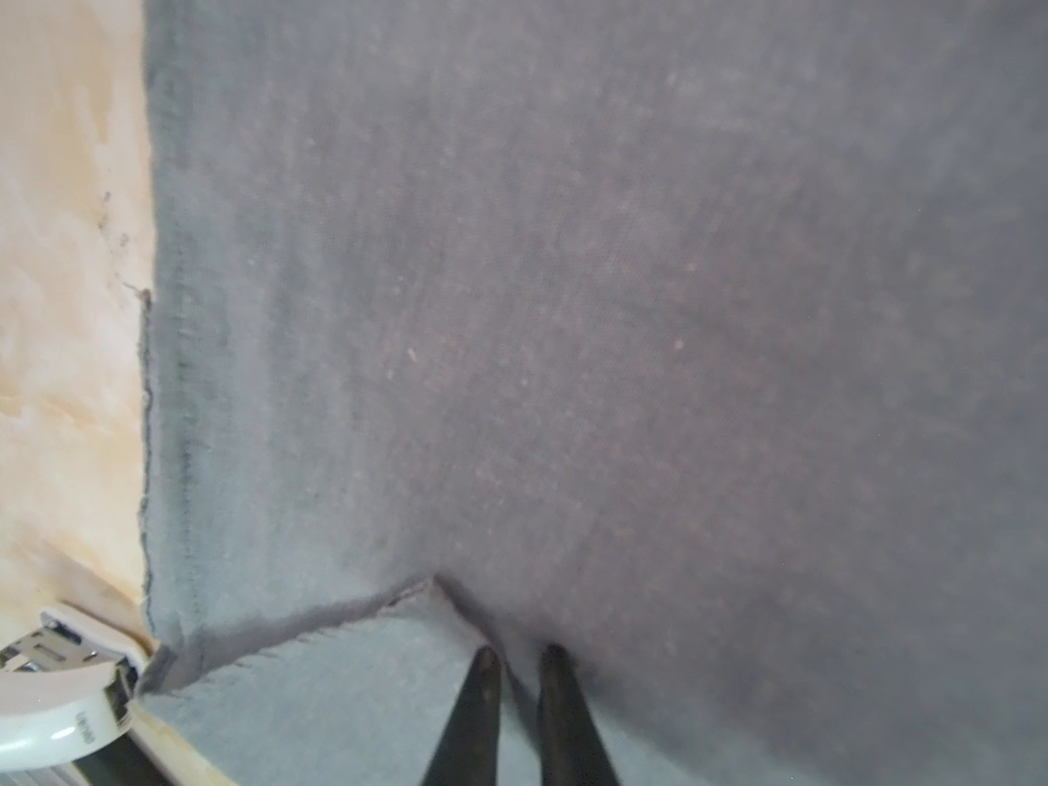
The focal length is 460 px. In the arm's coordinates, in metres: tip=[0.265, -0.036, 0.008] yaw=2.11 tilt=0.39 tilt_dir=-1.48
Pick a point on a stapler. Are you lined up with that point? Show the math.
Stapler: pixel (36, 714)
Going straight down, the gripper lands at: (514, 672)
Gap right in the picture: about -0.146 m
Gap up in the picture: about -0.045 m
Picture right, in the arm's axes = (cos(yaw), sin(yaw)) = (cos(2.11), sin(2.11)) = (-0.513, 0.858)
Picture up, in the arm's axes = (-sin(yaw), cos(yaw)) = (-0.858, -0.513)
Move = gap right * picture right + gap up * picture up = -0.146 * (-0.513, 0.858) + (-0.045) * (-0.858, -0.513) = (0.114, -0.102) m
Goal = tip + move = (0.265, -0.036) + (0.114, -0.102) = (0.379, -0.138) m
Distance to move = sqrt(0.114^2 + (-0.102)^2) = 0.153 m
Lined up (within 0.02 m)? 0.153 >= 0.02, so no
